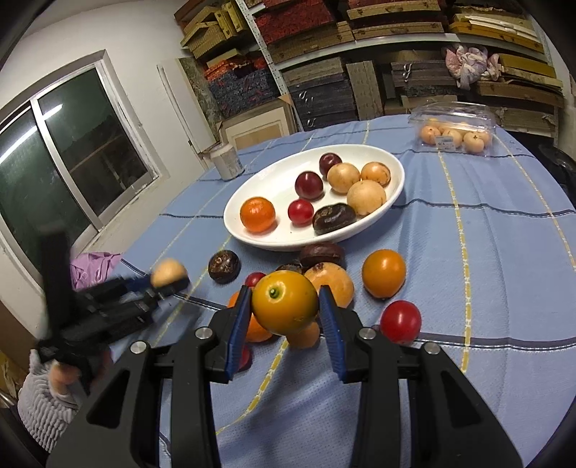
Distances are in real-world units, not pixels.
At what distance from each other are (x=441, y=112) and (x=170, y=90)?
1647mm

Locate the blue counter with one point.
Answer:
(486, 259)

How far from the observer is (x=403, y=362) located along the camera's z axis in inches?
2.41

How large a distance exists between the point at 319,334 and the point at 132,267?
1.354 ft

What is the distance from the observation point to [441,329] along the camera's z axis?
0.415 feet

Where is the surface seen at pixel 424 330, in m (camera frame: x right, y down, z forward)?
(0.107, 0.071, 0.133)

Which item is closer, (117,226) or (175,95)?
(117,226)

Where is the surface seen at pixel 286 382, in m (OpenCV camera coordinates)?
(0.002, 0.113, 0.145)

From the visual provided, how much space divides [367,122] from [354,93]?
801 mm

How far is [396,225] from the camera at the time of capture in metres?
0.224

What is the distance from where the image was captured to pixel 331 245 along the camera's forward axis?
0.636 ft

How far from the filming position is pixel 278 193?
0.367 metres

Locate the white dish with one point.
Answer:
(394,180)

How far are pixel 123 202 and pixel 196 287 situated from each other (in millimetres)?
1310

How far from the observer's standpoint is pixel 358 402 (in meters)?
0.114

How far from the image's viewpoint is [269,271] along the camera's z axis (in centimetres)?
24.6

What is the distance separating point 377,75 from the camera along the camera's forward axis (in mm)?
959

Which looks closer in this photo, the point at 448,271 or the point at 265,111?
the point at 448,271

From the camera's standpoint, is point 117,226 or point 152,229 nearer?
point 152,229
